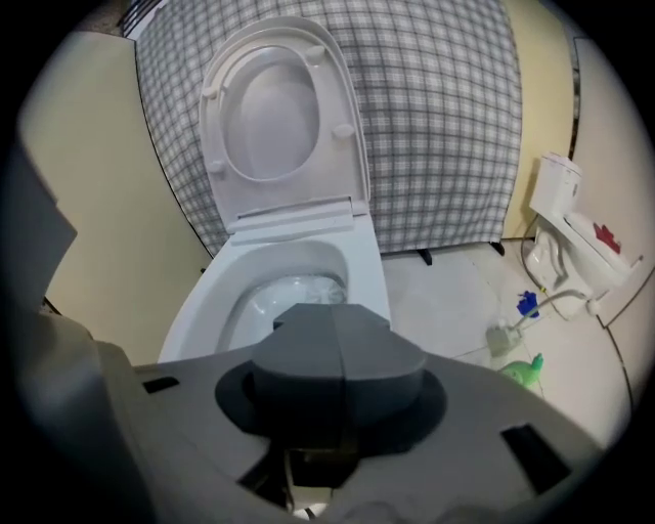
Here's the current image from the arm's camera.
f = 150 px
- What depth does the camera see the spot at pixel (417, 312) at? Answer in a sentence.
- From where the picture was taken, the spot at pixel (417, 312) is about 56.5 centimeters away.
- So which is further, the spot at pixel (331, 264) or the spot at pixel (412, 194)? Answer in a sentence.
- Depth comparison of the spot at pixel (331, 264) and the spot at pixel (412, 194): the farther is the spot at pixel (412, 194).
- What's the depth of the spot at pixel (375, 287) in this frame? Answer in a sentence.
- From the viewpoint of this photo, the spot at pixel (375, 287) is 19.7 centimeters away.
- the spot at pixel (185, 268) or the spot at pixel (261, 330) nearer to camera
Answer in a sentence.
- Weighing the spot at pixel (185, 268) against the spot at pixel (261, 330) for camera distance, the nearer is the spot at pixel (261, 330).
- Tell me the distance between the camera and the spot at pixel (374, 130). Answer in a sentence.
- Seen from the camera, the spot at pixel (374, 130) lies at a depth of 43.9 centimeters.
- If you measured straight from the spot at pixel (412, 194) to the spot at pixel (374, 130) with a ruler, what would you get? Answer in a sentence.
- The actual distance between the spot at pixel (412, 194) and the spot at pixel (374, 130) is close to 30.4 centimeters.
